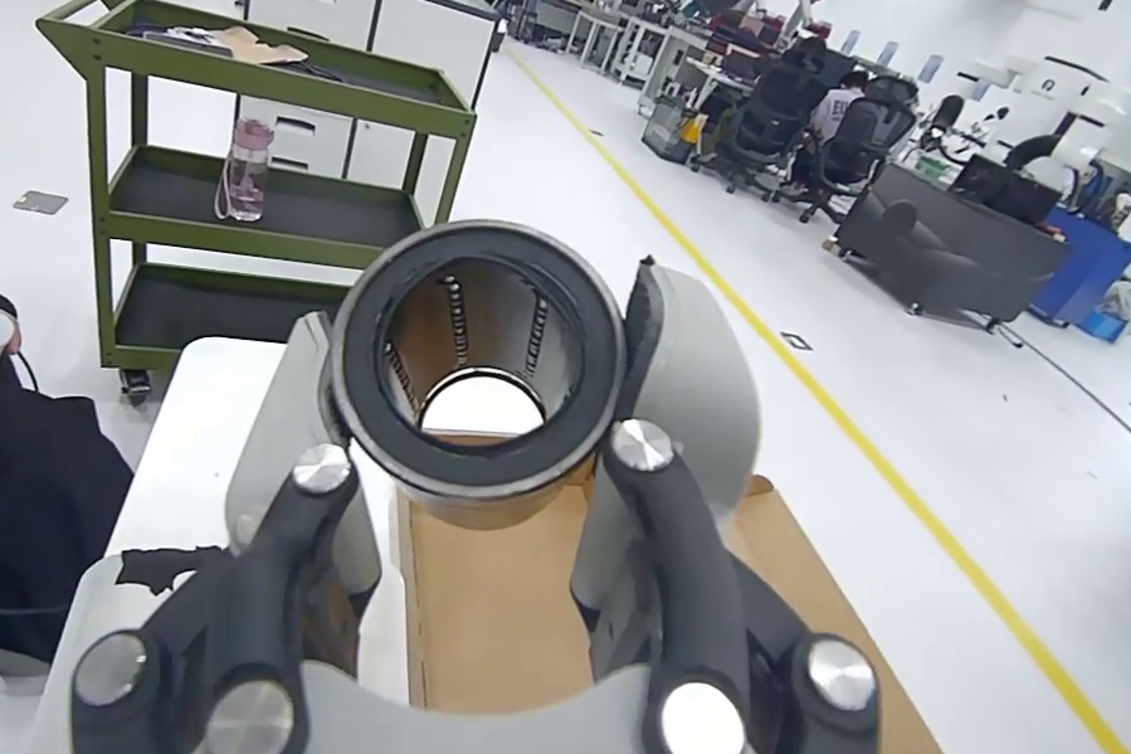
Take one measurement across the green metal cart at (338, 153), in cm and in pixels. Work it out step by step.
Real size ≈ 69.2 cm
Endpoints: (91, 200), (472, 128)
Size in pixels = √((472 − 91)² + (200 − 128)²) = 388 px
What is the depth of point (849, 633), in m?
0.565
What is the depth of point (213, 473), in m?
0.550
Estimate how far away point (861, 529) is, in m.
1.557
